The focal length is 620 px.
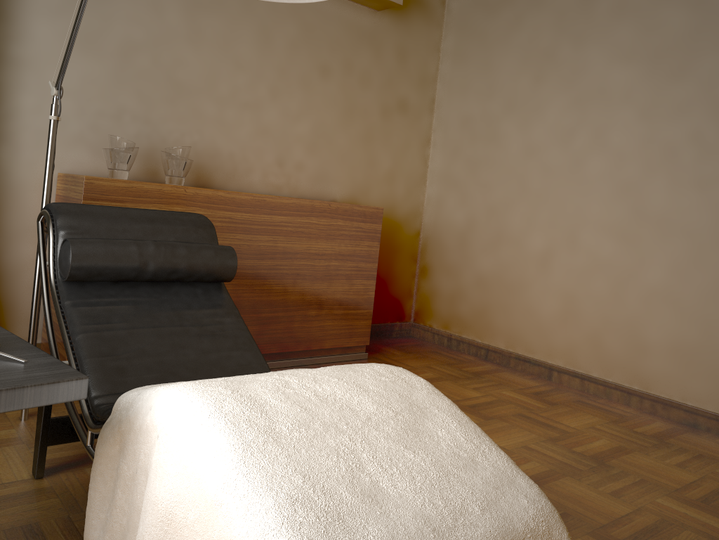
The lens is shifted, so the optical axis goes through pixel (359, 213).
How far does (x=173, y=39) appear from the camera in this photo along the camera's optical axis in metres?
3.20

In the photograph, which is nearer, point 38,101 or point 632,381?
point 38,101

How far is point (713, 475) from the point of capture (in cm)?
240

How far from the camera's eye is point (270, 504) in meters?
0.95

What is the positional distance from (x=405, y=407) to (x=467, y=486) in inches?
8.5

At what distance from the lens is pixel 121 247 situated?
1.93 m

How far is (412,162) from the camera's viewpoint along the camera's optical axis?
4367mm

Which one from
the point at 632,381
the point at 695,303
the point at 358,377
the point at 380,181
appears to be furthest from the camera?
the point at 380,181

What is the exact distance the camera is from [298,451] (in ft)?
3.51

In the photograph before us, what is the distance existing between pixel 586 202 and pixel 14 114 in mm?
2947

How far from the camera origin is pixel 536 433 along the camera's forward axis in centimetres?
267

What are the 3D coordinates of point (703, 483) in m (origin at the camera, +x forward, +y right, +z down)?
(2.31, 1.28, 1.00)

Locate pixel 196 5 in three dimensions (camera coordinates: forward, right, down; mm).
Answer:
(3268, -857, -1099)

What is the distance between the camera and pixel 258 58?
139 inches

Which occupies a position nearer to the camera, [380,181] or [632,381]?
[632,381]

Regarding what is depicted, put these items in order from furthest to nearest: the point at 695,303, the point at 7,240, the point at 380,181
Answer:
the point at 380,181
the point at 695,303
the point at 7,240

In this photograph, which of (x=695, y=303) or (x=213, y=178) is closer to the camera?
(x=695, y=303)

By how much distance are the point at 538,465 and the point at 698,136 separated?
1834 mm

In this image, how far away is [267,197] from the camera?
312 cm

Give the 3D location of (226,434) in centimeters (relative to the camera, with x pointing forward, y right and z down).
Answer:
(106, -23, 38)

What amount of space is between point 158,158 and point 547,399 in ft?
7.75

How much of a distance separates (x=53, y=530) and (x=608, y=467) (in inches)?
75.3

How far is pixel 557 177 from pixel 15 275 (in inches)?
114
